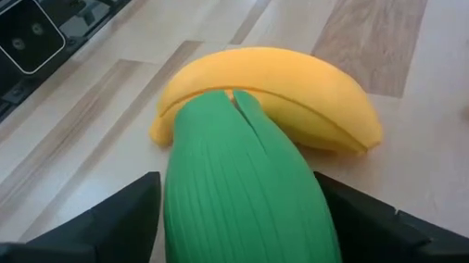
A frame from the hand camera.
[request] How far is the banana at (313, 100) laterally from where the fingertips are? Report lengths in inches. Count right as positive.
[reply] 1.1
[request] Report the banana at (313, 100)'s offset above or below the gripper's aim line in the gripper frame. Report lengths in inches. Positive means down.
[reply] -1.1
[request] How far is it, along the gripper's heading, from the fingertips to the banana at (313, 100)? Report lengths in inches.
[reply] 0.3
